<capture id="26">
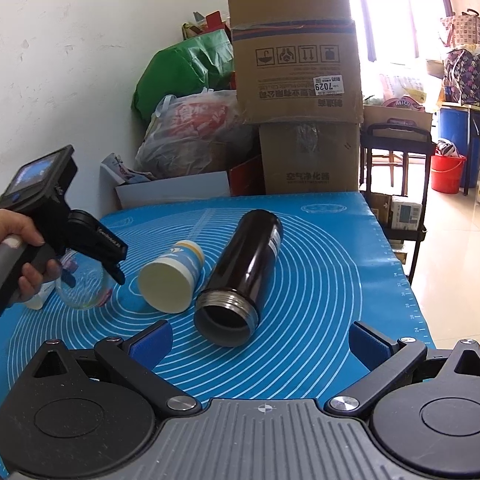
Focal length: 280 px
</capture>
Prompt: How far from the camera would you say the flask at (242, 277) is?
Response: 26.2 cm

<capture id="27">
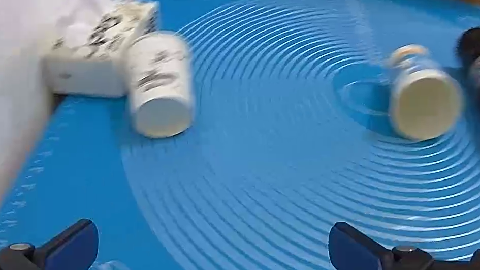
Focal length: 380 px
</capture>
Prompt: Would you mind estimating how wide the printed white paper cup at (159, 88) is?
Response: 5.9 cm

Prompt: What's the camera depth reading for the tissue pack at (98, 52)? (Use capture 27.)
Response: 35.3 cm

